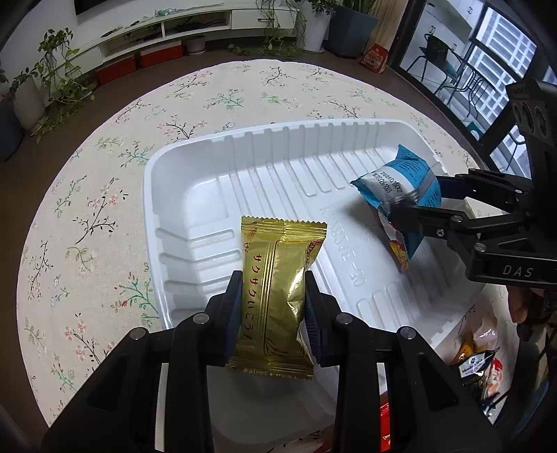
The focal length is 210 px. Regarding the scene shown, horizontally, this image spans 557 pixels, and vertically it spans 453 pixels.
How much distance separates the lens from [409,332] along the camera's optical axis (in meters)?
0.064

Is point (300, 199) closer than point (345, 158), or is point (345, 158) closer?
point (300, 199)

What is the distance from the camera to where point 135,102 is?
208mm

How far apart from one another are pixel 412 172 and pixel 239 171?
132mm

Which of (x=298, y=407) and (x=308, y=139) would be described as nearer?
(x=298, y=407)

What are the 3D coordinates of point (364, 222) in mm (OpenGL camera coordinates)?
(73, 0, -159)

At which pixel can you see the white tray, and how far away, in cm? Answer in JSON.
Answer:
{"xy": [181, 167], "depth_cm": 14.1}

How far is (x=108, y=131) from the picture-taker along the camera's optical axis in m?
0.181

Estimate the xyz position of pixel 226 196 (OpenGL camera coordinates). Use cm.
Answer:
(-3.3, 2.0, -15.4)

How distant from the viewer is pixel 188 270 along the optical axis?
0.392 feet

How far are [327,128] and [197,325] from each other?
16.9 centimetres

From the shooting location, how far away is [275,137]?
0.156 meters

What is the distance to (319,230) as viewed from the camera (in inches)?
4.88

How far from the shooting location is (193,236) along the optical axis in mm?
137

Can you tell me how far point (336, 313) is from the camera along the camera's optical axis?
82 mm

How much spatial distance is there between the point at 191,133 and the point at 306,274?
0.166 m

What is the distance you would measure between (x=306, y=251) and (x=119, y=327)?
13.2cm
